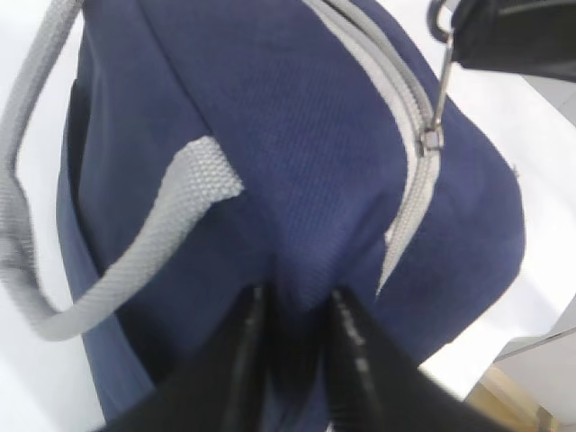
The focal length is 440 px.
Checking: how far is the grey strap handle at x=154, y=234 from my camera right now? 112 mm
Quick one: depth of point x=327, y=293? 108 mm
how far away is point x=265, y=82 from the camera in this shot 115 mm
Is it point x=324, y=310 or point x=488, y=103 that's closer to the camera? Point x=324, y=310
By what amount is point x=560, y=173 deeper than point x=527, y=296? 165 mm
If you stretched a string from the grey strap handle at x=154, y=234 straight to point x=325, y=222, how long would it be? 43 mm
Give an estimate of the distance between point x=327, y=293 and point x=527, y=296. 416 mm
